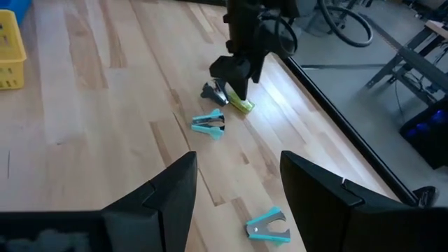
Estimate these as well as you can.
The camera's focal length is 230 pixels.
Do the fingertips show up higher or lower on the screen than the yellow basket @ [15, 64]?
Lower.
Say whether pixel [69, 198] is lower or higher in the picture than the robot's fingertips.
Lower.
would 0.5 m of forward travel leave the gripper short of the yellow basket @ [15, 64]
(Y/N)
N.
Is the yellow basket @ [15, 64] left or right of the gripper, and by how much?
Left: 0.269 m.
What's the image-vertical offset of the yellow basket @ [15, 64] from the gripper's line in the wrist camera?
Up: 0.028 m.
